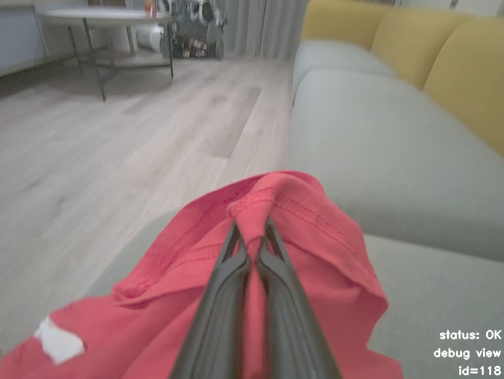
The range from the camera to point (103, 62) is 231 centimeters.
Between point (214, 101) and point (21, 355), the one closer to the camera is point (21, 355).
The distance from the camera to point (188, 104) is 169 centimeters.
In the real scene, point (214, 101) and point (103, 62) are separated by 131 centimeters, point to point.
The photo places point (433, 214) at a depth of 46 centimeters.
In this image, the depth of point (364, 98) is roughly 87 centimeters.
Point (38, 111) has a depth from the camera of 142 centimeters.
